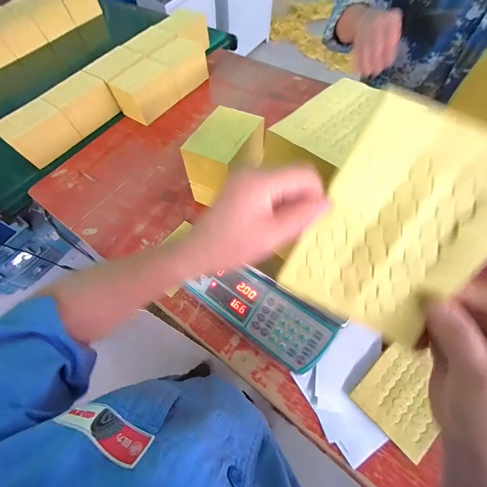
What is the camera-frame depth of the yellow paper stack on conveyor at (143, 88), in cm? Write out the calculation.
Edges: (120, 109), (172, 73)
Actual size across the view ≈ 20.8 cm
Size in pixels = √((172 − 120)² + (109 − 73)²) = 63 px
Focal length ≈ 250 px
Distance from the camera = focal length × actual size ÷ size in pixels = 250 × 20.8 ÷ 63 = 82.5 cm
